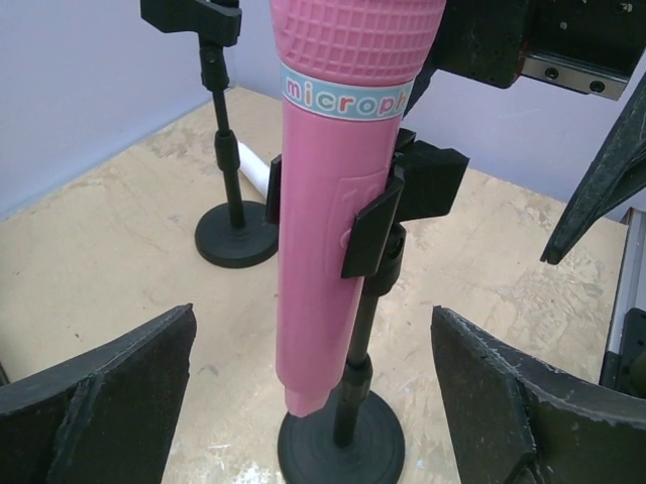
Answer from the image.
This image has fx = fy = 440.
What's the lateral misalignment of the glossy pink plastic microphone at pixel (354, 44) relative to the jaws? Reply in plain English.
Seen from the wrist camera, the glossy pink plastic microphone at pixel (354, 44) is offset from the fingertips by 1.2cm to the right.
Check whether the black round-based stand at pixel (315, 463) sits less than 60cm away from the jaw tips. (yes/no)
Yes.
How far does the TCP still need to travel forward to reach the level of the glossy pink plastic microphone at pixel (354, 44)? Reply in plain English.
To be level with the glossy pink plastic microphone at pixel (354, 44), the gripper must still advance 2.0cm.
